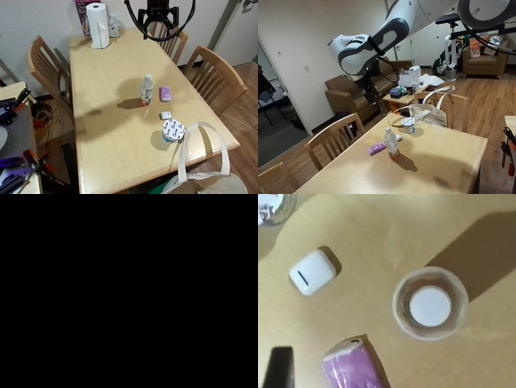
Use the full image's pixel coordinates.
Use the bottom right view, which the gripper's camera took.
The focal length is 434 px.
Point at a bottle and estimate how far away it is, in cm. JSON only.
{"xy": [430, 306], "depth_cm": 33.2}
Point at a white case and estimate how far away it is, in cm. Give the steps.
Position in the image: (313, 272)
Endpoints: (295, 285), (328, 260)
Size in pixels = √((328 - 295)² + (285 - 260)²) = 41 px
Real size ≈ 5.2 cm
Distance = focal length · real size / size in pixels = 434 · 5.2 / 41 = 55.0 cm
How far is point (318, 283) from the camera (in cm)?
54.1
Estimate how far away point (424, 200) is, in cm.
52.4
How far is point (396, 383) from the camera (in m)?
0.55
